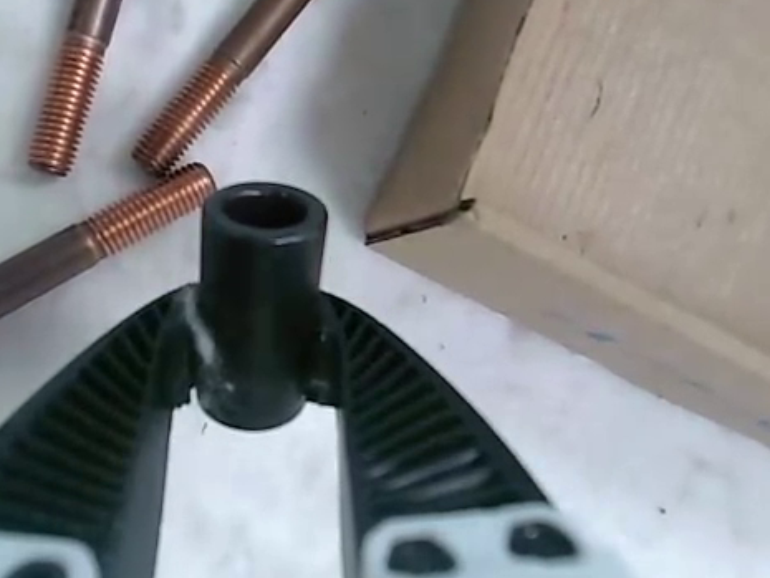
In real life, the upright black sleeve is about 4.4 centimeters long.
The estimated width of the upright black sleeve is 2.2 centimeters.
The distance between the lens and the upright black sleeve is 11.6 centimeters.
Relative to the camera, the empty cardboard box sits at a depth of 21.4 centimeters.
